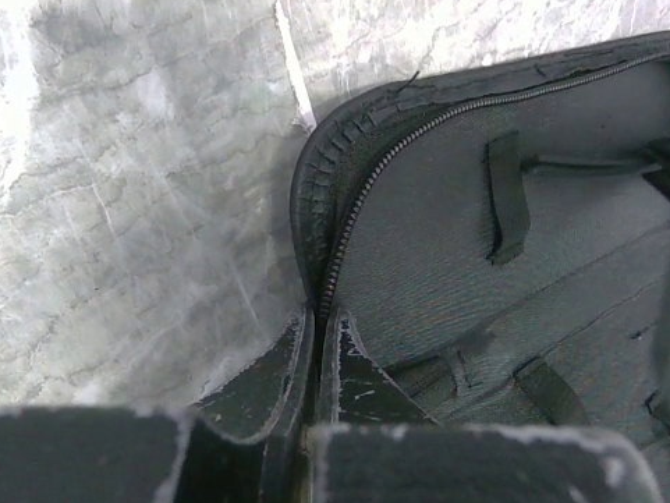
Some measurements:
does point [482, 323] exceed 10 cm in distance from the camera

Yep.

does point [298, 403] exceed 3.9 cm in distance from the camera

Yep.

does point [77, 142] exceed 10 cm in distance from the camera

Yep.

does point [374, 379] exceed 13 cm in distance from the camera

Nope.

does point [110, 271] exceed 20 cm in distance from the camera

Nope.

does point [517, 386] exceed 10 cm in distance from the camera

Yep.

